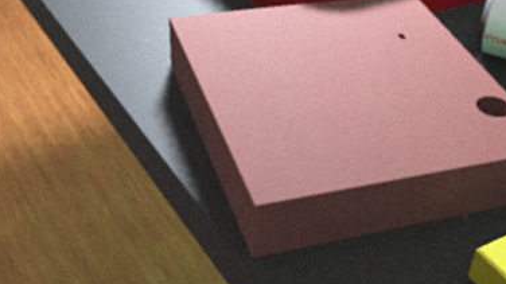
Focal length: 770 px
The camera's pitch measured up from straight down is 52 deg.
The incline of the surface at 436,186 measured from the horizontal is 90 deg.
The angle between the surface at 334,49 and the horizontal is 0 deg.
